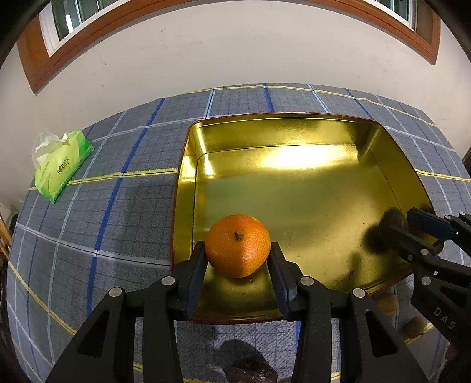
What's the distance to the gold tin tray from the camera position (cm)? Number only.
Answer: 18.4
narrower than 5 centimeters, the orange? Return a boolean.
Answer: True
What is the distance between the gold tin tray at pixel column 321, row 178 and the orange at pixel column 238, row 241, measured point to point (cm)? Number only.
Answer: 13.3
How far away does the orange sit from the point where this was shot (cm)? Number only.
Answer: 9.9
